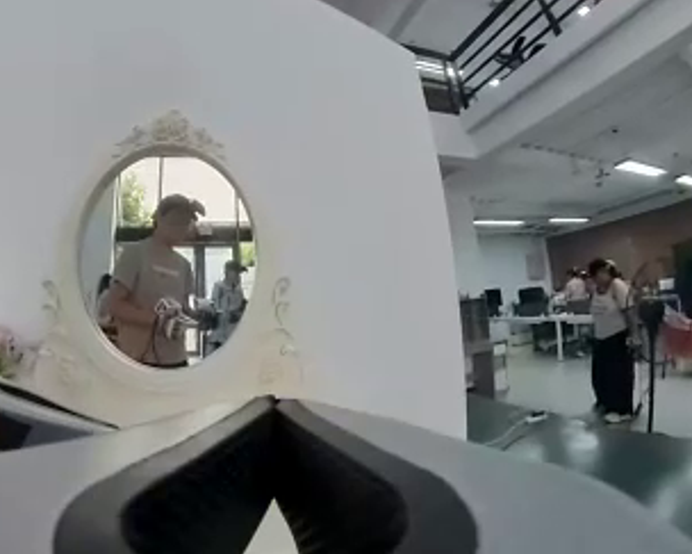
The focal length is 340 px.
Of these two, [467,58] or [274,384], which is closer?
[274,384]

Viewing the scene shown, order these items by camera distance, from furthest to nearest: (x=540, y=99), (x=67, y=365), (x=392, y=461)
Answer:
(x=540, y=99), (x=67, y=365), (x=392, y=461)

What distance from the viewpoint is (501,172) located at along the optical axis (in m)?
3.64

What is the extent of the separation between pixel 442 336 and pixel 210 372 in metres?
0.69

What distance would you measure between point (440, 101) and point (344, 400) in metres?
3.32

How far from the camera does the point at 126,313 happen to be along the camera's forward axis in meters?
0.73

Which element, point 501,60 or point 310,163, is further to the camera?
point 501,60

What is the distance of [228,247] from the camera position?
830mm

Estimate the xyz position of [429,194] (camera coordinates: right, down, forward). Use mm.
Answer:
(277, -264, 1116)

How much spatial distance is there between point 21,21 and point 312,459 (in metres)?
1.37

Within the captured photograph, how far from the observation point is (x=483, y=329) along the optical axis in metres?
4.76

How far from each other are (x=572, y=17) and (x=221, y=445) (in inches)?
136.72

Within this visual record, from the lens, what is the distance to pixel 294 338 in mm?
856

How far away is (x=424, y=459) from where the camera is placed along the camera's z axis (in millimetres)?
80

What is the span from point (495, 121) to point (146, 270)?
10.295 feet

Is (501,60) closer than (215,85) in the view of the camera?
No

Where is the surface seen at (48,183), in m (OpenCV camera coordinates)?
(-0.734, -0.220, 0.639)

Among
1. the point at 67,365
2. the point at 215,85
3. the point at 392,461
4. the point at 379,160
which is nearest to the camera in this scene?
the point at 392,461

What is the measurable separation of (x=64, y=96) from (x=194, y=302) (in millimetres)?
681

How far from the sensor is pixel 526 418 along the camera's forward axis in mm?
2755

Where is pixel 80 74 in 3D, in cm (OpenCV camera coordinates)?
(-72.3, -55.9, 67.5)

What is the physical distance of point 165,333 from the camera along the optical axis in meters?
0.76

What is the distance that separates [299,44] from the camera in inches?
38.14
